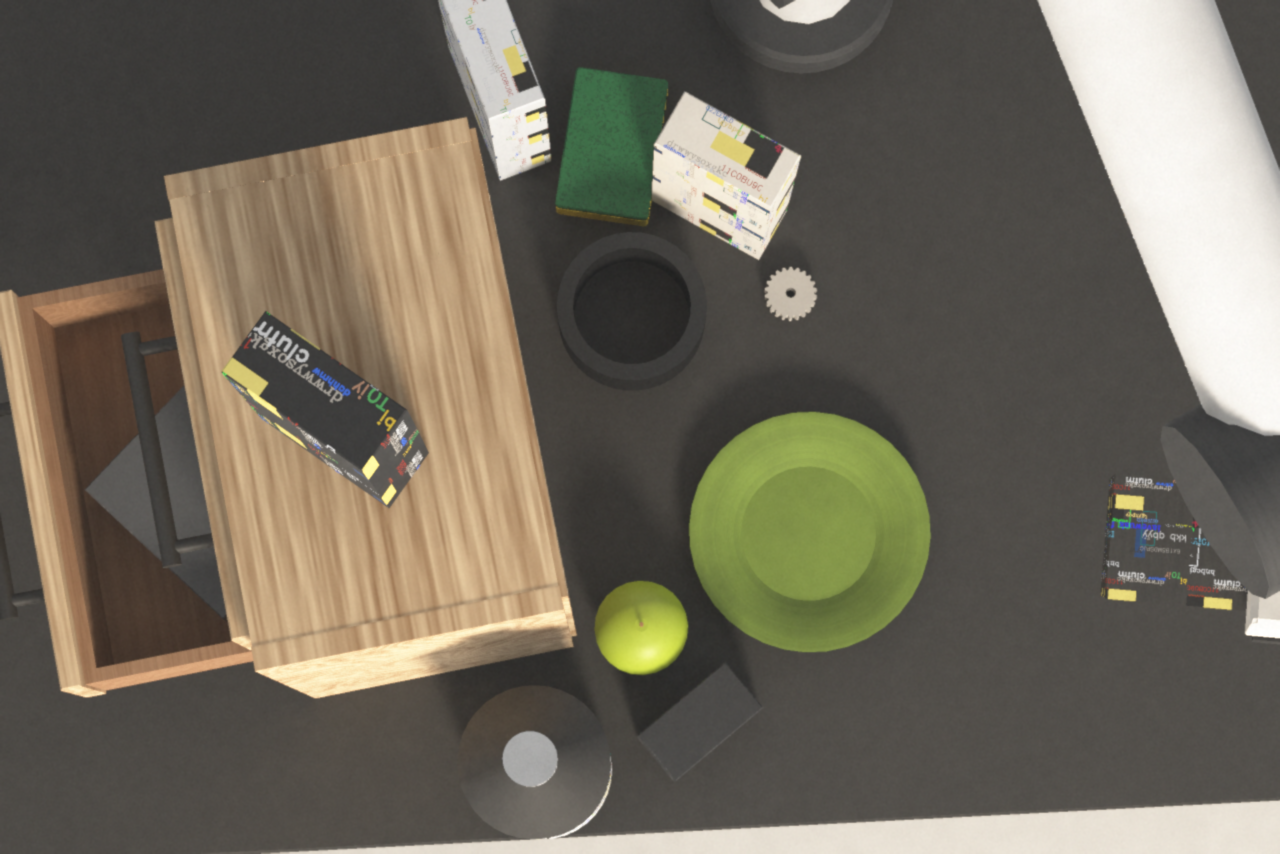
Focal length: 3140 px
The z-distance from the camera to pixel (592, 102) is 2.06 m.
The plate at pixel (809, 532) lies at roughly 2.05 m from the camera.
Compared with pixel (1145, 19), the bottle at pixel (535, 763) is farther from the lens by 0.35 m.
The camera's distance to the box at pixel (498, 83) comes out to 1.91 m.
